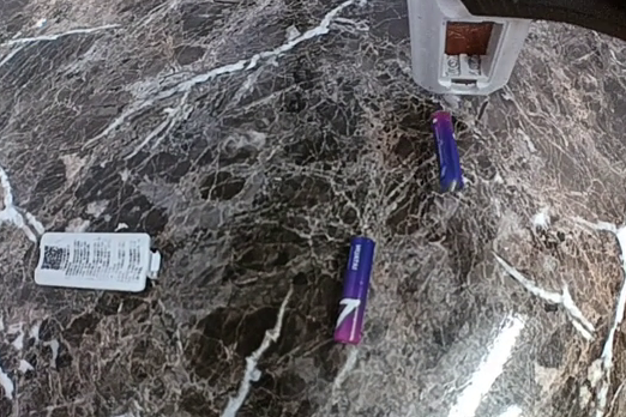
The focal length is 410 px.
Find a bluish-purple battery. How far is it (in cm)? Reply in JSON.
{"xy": [349, 326], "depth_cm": 15.2}
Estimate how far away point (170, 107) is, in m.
0.19
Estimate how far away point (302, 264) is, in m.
0.17
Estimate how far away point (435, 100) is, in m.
0.21
